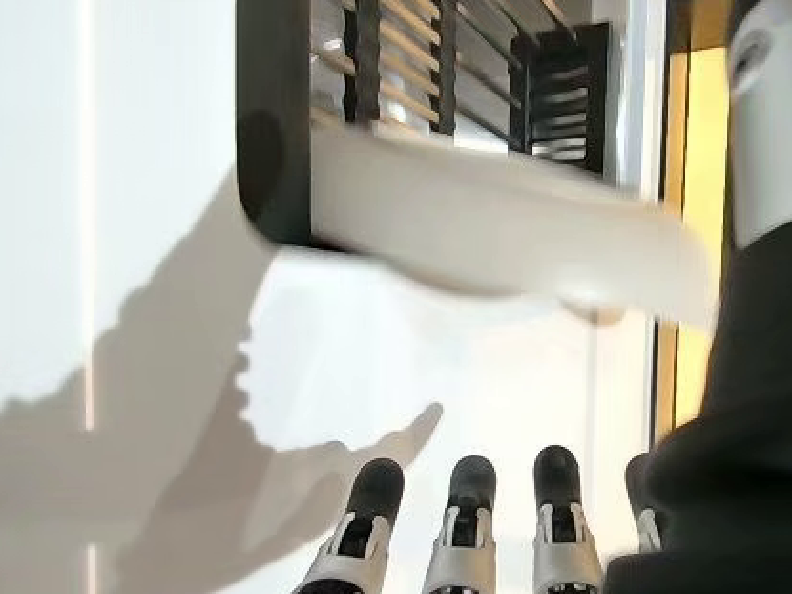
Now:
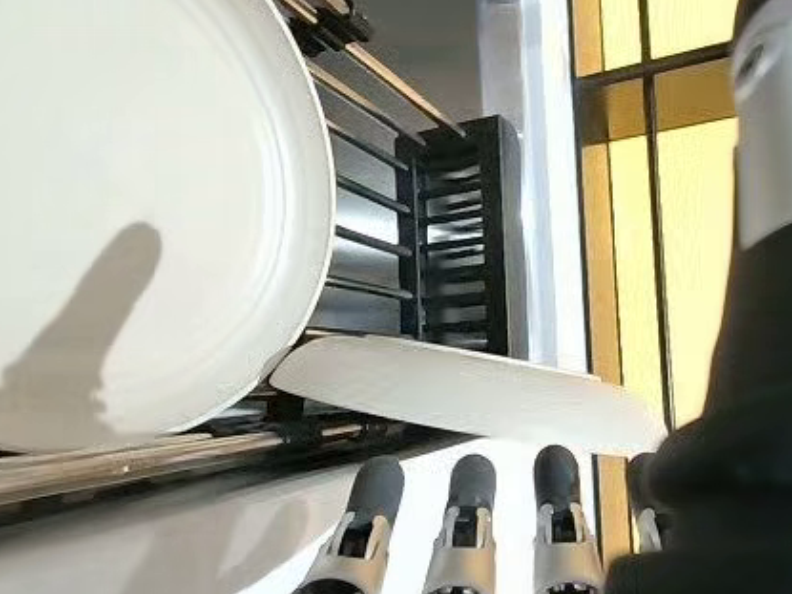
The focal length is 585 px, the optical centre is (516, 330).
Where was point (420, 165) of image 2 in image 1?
[534, 64]
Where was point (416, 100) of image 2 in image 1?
[545, 1]
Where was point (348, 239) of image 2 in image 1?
[470, 119]
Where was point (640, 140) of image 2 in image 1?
[721, 51]
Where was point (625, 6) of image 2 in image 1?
out of view
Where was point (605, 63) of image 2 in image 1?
out of view
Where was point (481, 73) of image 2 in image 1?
out of view
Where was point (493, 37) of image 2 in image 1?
out of view
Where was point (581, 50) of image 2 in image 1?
out of view
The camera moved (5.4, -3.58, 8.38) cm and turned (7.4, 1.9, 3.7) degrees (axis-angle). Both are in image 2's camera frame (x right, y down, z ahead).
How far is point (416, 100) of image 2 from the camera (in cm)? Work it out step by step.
Match in image 1: (545, 1)
Lens distortion: small
Corrected for the turn = (545, 1) rotated by (-7.4, -1.9, -3.7) degrees = (507, 94)
Disparity in x = 507 − 416 = 91 px
Pixels from centre = 507 − 516 = -9 px
Depth = (focal length × move right − pixels from centre × move ahead) ÷ disparity = (585 × 5.4 − (-9) × 8.38) ÷ 91 = (3159 − (-75.42)) ÷ 91 = 3234.42 ÷ 91 = 35.5 cm
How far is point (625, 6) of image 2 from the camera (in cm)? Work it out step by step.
Match in image 1: out of view, so can't triangulate
Depth ≈ 50.3 cm
